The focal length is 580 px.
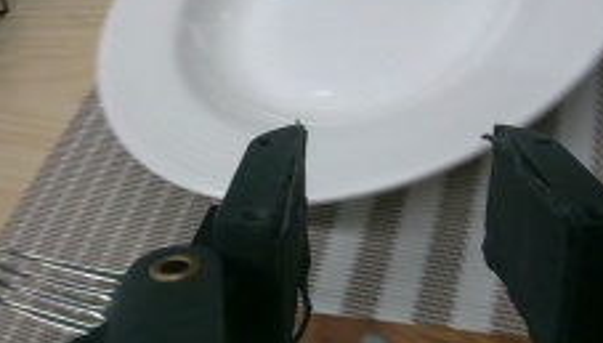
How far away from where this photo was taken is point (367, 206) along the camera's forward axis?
0.199 metres

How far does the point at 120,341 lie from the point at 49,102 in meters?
0.270

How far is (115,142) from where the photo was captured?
0.869 ft

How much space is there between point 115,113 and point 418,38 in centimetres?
12.0

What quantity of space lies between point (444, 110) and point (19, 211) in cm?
19.2

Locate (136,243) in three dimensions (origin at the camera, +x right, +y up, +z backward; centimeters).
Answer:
(-6.2, -2.7, -22.8)

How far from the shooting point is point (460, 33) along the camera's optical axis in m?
0.217

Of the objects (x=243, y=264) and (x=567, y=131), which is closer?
(x=243, y=264)

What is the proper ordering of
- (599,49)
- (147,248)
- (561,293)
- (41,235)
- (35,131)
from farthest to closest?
(35,131) > (41,235) > (147,248) > (599,49) > (561,293)

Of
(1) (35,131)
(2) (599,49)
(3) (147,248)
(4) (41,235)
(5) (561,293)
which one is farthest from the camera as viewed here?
(1) (35,131)

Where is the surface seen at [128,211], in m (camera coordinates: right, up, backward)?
(-0.068, -0.015, -0.239)

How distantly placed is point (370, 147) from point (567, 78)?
0.197 ft

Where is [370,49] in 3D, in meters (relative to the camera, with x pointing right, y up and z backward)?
(0.028, 0.050, -0.231)

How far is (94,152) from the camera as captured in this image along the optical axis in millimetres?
267

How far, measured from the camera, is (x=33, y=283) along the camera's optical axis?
237 millimetres

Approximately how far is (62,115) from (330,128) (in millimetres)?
156

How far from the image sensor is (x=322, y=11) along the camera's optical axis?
254 mm

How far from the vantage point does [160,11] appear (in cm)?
25.3

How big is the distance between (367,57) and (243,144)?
0.067 metres

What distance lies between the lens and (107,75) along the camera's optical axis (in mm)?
233

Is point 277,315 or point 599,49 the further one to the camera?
point 599,49

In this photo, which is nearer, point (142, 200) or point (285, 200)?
point (285, 200)

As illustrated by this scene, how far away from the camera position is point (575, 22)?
16.9cm
